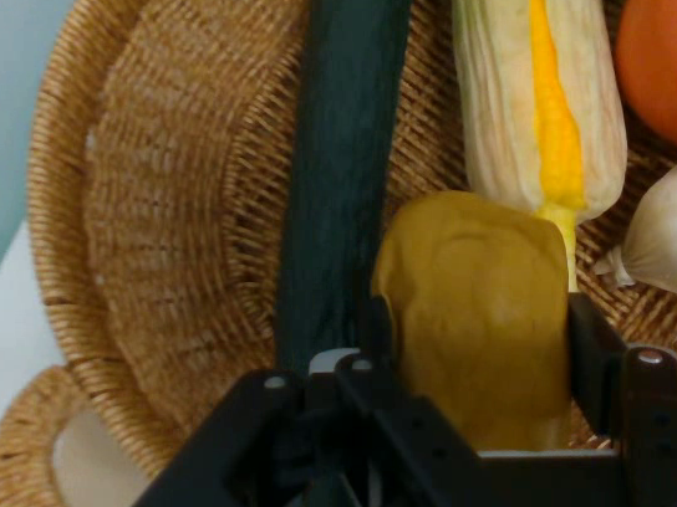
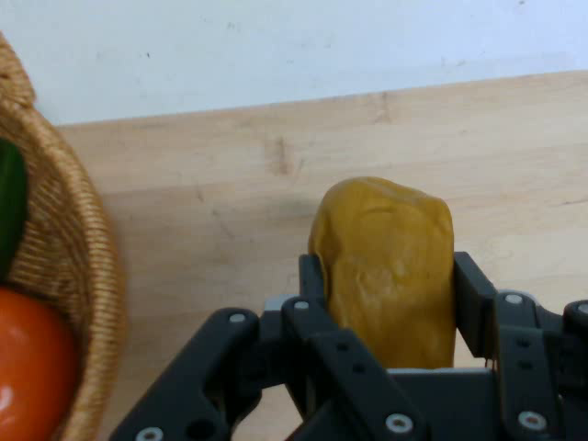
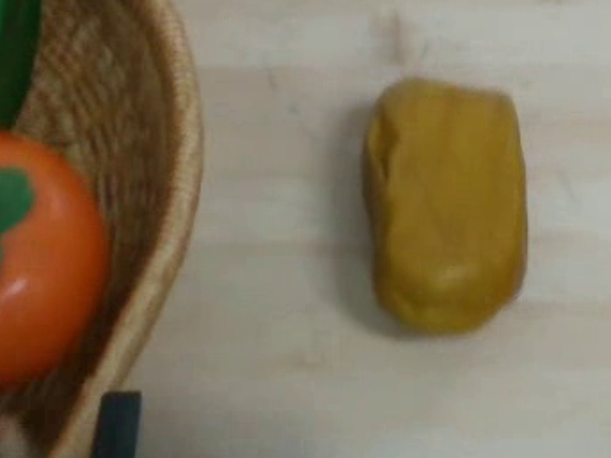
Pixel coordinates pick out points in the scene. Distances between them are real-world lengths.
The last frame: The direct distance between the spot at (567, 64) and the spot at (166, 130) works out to 17.2 centimetres.
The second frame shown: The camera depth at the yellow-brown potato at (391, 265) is 17.4 centimetres.
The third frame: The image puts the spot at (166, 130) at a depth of 35.1 centimetres.
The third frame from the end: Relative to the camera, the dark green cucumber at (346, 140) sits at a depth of 26.2 centimetres.
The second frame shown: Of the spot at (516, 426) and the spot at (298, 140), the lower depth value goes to the spot at (516, 426).
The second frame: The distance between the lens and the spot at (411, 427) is 9.1 centimetres.
